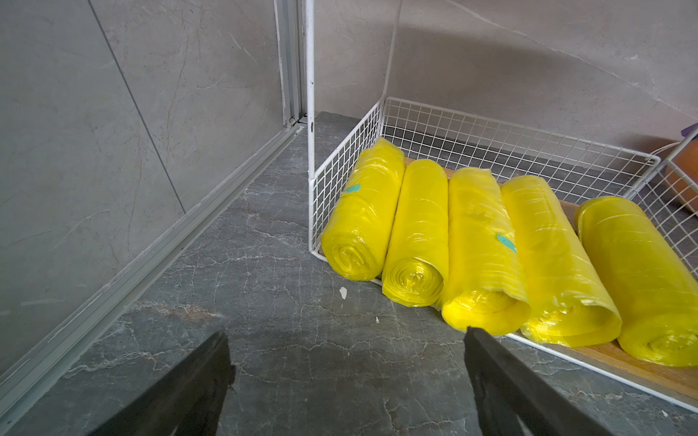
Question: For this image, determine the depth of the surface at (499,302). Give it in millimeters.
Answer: about 166 mm

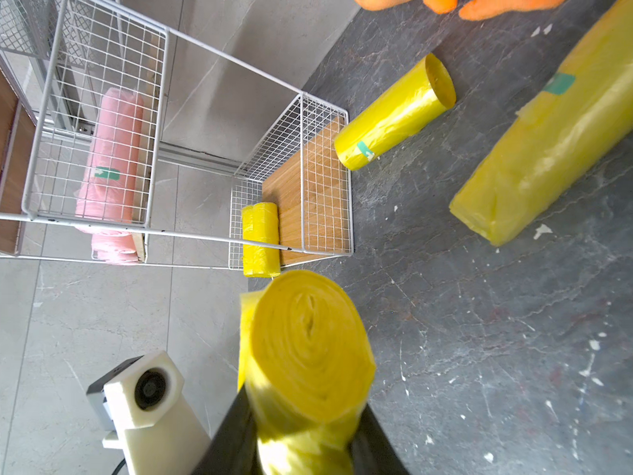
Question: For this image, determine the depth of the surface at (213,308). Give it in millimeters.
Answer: about 694 mm

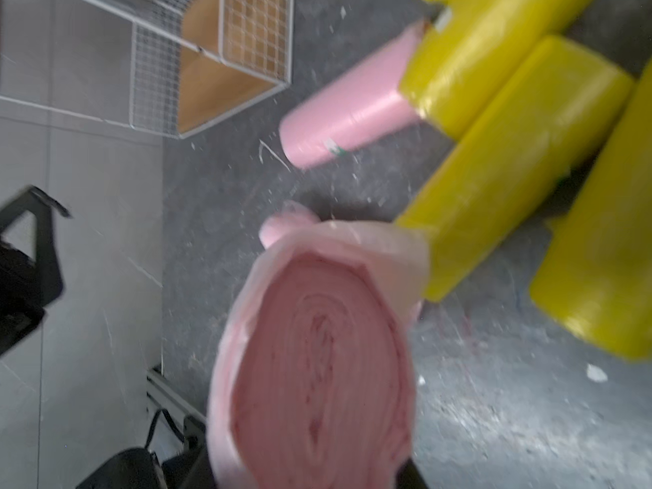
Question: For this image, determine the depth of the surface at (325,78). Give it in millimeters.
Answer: about 307 mm

